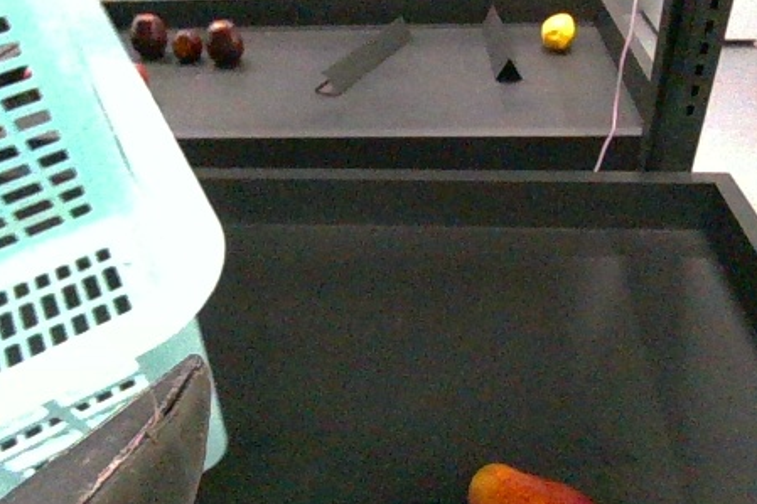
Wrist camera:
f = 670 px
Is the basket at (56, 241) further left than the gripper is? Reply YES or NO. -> YES
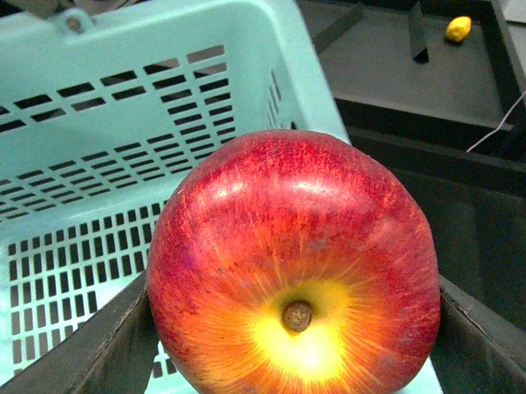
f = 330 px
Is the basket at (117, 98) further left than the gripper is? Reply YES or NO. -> YES
